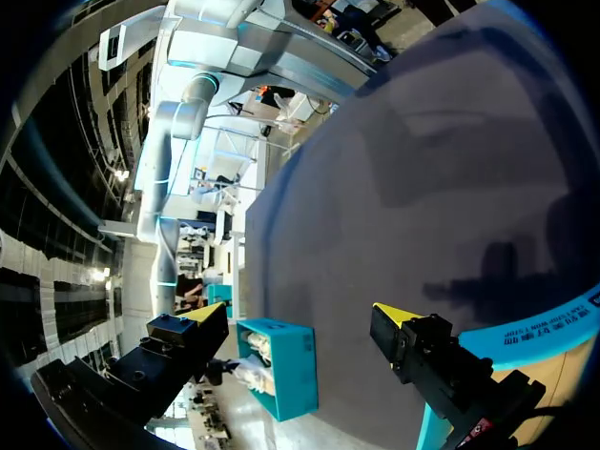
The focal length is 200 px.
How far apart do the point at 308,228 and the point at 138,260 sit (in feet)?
23.784

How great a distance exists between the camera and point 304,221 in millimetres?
652

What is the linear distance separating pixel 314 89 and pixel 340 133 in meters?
0.444

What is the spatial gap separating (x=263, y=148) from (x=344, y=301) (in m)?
3.452

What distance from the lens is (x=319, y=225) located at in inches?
23.06

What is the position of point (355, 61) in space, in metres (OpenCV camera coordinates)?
(0.251, -0.747, 0.668)

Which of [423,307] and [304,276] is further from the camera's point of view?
[304,276]

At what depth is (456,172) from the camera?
0.854 ft

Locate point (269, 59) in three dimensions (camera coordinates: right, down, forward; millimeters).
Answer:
(-110, -606, 547)

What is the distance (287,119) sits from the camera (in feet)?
7.643

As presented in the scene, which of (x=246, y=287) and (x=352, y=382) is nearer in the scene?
(x=352, y=382)

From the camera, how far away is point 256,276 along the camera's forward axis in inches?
38.61

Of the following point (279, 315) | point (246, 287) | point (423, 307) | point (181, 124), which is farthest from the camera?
point (246, 287)

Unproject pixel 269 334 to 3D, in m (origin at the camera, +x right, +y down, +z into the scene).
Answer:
(-0.082, 0.294, 0.483)

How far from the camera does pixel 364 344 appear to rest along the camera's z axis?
374 millimetres

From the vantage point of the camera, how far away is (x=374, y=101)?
43.5 centimetres

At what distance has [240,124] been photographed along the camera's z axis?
132.61 inches

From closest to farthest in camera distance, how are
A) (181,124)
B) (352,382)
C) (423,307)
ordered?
1. (423,307)
2. (352,382)
3. (181,124)

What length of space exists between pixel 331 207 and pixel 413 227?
0.254m

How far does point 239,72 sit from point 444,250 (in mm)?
830

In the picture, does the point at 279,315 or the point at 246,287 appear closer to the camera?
the point at 279,315

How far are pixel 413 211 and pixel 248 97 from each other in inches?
120.90

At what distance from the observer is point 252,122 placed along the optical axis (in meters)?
3.439
